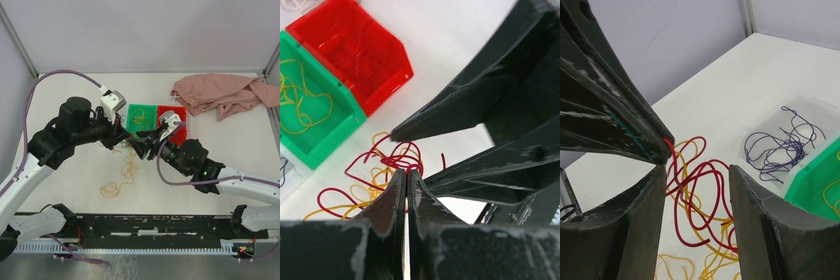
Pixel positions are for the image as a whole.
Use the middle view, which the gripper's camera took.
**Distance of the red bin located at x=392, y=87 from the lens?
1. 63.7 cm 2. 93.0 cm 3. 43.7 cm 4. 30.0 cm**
3.

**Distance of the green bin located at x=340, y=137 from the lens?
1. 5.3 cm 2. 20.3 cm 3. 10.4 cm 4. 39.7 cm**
4.

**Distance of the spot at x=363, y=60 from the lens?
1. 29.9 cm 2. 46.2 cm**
2.

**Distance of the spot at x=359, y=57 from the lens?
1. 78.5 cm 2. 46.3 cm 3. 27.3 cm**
2.

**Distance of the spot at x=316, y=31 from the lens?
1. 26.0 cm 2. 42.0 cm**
2.

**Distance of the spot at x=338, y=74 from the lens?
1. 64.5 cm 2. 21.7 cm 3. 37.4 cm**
3.

